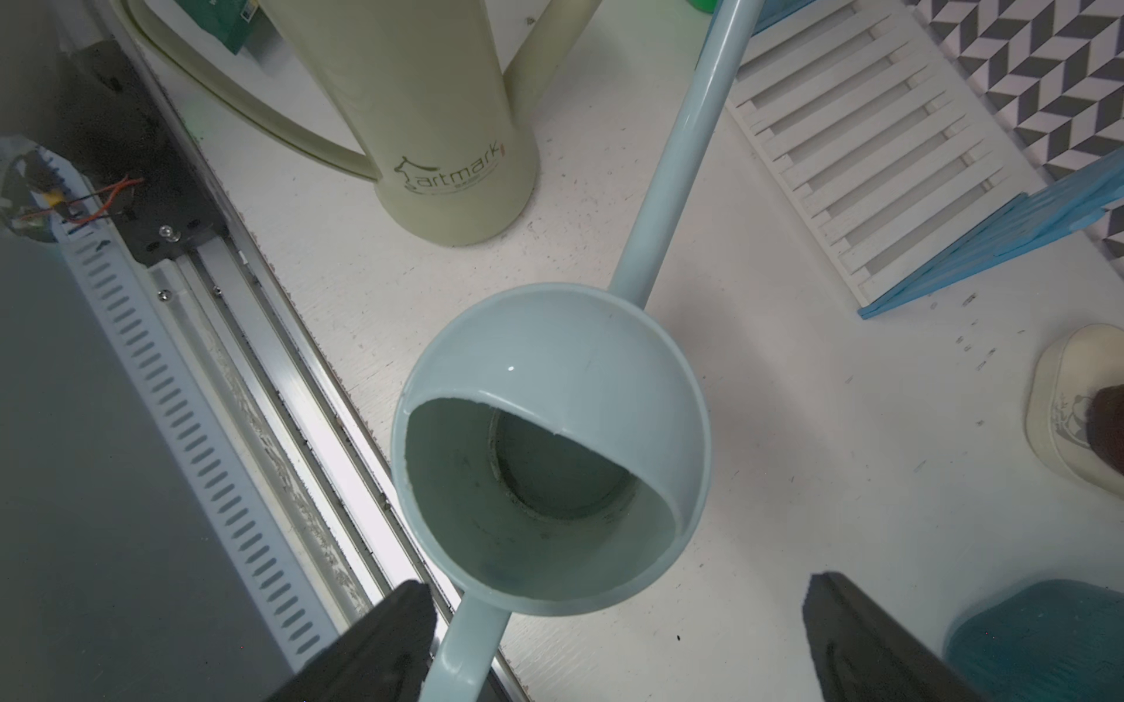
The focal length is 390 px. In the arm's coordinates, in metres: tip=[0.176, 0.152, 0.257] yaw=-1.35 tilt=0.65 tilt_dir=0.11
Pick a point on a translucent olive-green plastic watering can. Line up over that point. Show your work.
Translucent olive-green plastic watering can: pixel (404, 64)
Where the gripper would land: (556, 479)
Gap right in the image ≈ -0.085 m
Gap up in the image ≈ 0.198 m
Image right, in the arm's axes = (cos(yaw), sin(yaw)) = (cos(-1.35), sin(-1.35)) = (0.219, -0.976)
Image up, in the arm's axes = (-sin(yaw), cos(yaw)) = (0.976, 0.219)
Move = gap right * image right + gap up * image up = -0.085 * (0.219, -0.976) + 0.198 * (0.976, 0.219) = (0.175, 0.126) m
New position = tip + move = (0.176, 0.152) + (0.175, 0.126) = (0.351, 0.278) m
Distance to move = sqrt(0.175^2 + 0.126^2) = 0.216 m
Lined up before moving (within 0.02 m)? 0.216 >= 0.02, so no
